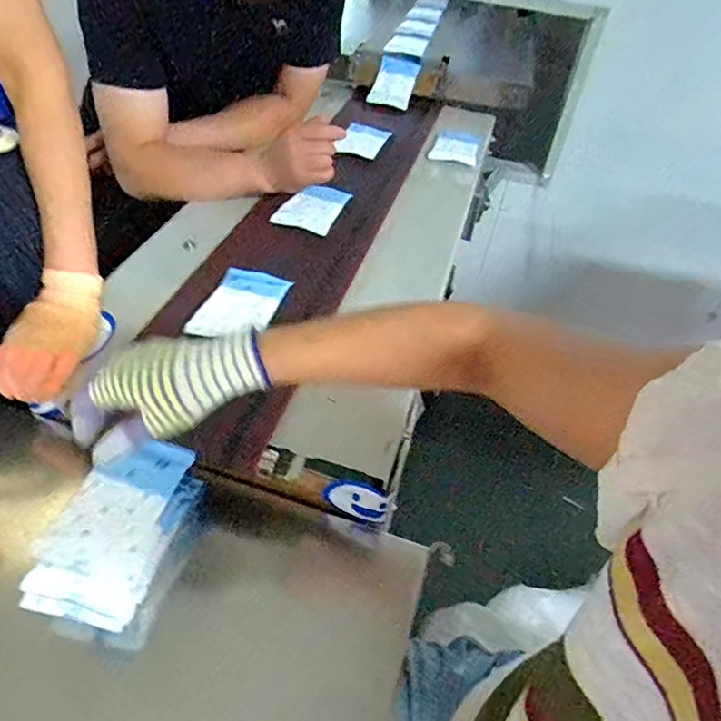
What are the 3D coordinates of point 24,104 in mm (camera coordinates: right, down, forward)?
(-344, -262, 544)

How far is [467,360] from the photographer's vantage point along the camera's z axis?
0.406 m

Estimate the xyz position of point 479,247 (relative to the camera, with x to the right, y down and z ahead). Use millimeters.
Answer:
(295, -279, 1309)

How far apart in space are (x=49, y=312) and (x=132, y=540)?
270 millimetres

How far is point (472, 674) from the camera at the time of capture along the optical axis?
1.730ft

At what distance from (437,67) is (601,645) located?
1171 mm

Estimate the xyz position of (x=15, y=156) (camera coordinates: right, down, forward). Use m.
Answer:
(-0.374, -0.221, 0.576)

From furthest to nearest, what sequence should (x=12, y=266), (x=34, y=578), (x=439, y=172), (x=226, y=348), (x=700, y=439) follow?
(x=439, y=172) → (x=12, y=266) → (x=34, y=578) → (x=226, y=348) → (x=700, y=439)

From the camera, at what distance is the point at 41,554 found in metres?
0.459

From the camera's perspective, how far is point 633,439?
0.259 m

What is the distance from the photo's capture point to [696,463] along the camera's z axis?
226mm

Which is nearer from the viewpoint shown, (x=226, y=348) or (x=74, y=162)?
(x=226, y=348)

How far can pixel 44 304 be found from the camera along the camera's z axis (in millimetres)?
580

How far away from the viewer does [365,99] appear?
46.99 inches

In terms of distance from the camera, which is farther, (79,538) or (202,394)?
(79,538)

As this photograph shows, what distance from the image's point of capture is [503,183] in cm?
130.2

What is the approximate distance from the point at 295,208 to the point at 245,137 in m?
0.257

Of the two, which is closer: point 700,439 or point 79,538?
point 700,439

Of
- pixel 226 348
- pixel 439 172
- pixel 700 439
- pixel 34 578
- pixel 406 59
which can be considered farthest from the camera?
pixel 406 59

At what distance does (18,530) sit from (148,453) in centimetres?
30.0

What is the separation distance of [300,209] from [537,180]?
0.771 metres

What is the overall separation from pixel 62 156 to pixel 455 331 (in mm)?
473

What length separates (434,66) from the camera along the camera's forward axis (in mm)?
1127
